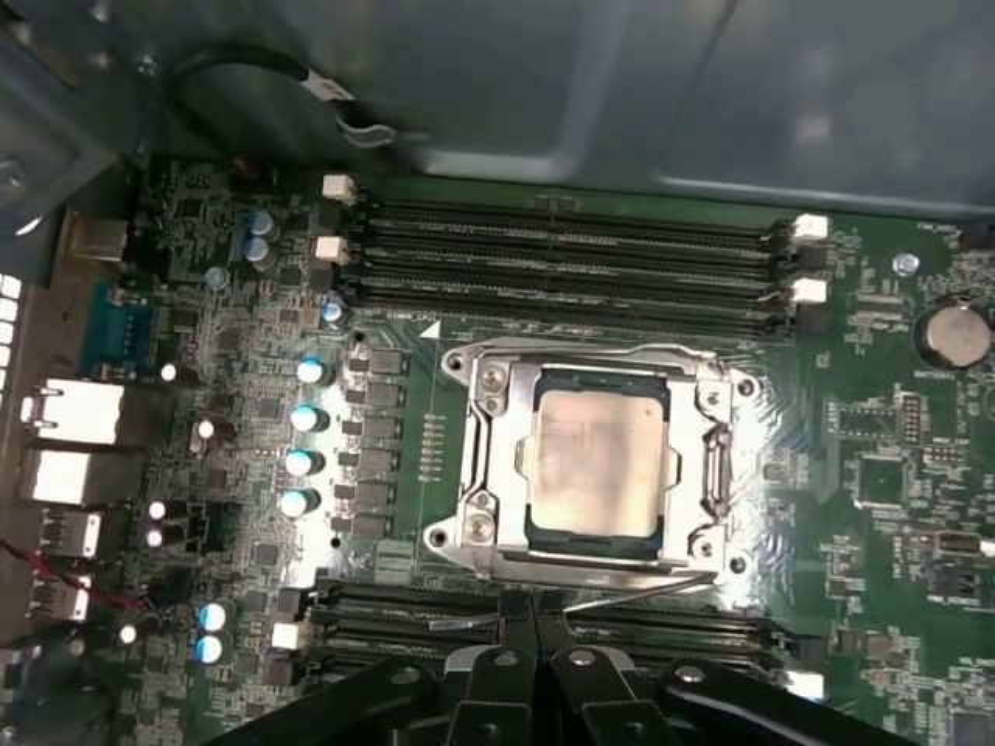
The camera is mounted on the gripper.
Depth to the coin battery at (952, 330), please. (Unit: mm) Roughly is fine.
Close to 195 mm.
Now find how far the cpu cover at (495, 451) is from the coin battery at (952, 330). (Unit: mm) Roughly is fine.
Around 151 mm.
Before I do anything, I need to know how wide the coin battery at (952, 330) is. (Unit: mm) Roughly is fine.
About 23 mm.
